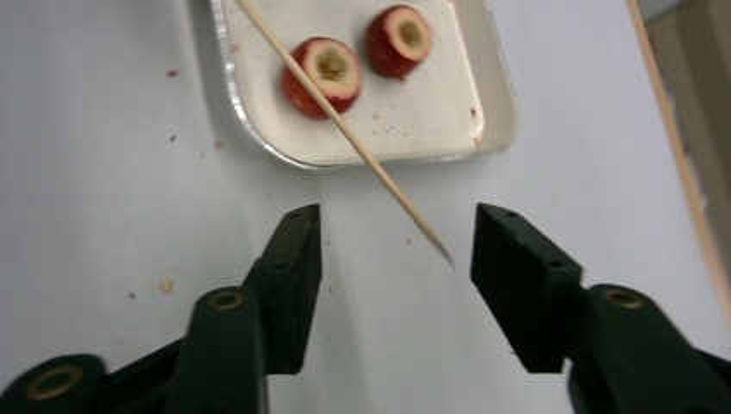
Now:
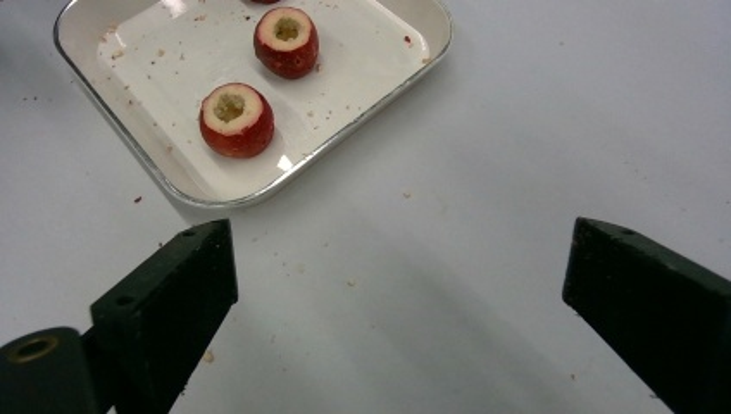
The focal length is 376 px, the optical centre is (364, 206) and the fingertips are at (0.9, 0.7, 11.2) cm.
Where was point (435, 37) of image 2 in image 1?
[494, 128]
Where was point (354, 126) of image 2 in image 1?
[413, 163]
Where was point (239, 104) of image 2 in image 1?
[335, 66]
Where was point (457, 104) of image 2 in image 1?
[478, 192]
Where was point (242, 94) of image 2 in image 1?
[348, 62]
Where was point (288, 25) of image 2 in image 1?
[411, 30]
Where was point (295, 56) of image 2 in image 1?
[403, 63]
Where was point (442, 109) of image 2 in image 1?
[467, 188]
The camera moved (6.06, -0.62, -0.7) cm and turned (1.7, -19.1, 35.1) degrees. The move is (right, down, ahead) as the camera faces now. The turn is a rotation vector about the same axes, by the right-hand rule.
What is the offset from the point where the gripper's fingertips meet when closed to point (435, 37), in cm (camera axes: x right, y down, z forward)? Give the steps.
Match in image 1: (494, 128)
Lens distortion: small
Corrected for the turn = (494, 128) rotated by (-1.7, 19.1, -35.1) degrees = (565, 17)
Disparity in x = 565 - 435 = 130 px
Pixels from centre = 565 - 364 = 201 px
Depth = (focal length * move right - pixels from centre * move ahead) / disparity = (376 * 6.06 - 201 * (-0.7)) / 130 = (2278.56 - (-140.7)) / 130 = 2419.26 / 130 = 18.6 cm
Right of the camera = (x - centre x) * depth / focal length = (435 - 364) * 18.6 / 376 = 3.5 cm
Down from the camera = (y - centre y) * depth / focal length = (37 - 206) * 18.6 / 376 = -8.4 cm
Offset = (right, down, depth) - fingertips = (3.5, -8.4, 18.6) - (0.9, 0.7, 11.2) = (2.6, -9.1, 7.4) cm
Between the fingers? no
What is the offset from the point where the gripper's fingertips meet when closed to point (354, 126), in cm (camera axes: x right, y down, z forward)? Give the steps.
Match in image 1: (413, 163)
Lens distortion: small
Corrected for the turn = (413, 163) rotated by (-1.7, 19.1, -35.1) degrees = (507, 109)
Disparity in x = 507 - 354 = 153 px
Pixels from centre = 507 - 364 = 143 px
Depth = (focal length * move right - pixels from centre * move ahead) / disparity = (376 * 6.06 - 143 * (-0.7)) / 153 = (2278.56 - (-100.1)) / 153 = 2378.66 / 153 = 15.5 cm
Right of the camera = (x - centre x) * depth / focal length = (354 - 364) * 15.5 / 376 = -0.4 cm
Down from the camera = (y - centre y) * depth / focal length = (126 - 206) * 15.5 / 376 = -3.3 cm
Offset = (right, down, depth) - fingertips = (-0.4, -3.3, 15.5) - (0.9, 0.7, 11.2) = (-1.3, -4.0, 4.3) cm
Between the fingers? no
